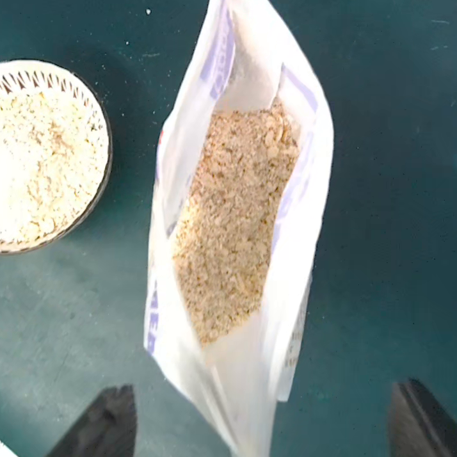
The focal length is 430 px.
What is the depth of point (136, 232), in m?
0.314
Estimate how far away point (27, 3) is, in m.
0.351
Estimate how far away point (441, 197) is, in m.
0.330
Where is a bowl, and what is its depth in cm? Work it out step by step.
Pixel: (19, 77)
Edge pixels: (15, 60), (15, 253)
Apparent size = 253 - 60 = 193 px
Real size ≈ 11.5 cm
Distance = focal length × real size / apparent size = 430 × 11.5 / 193 = 25.6 cm
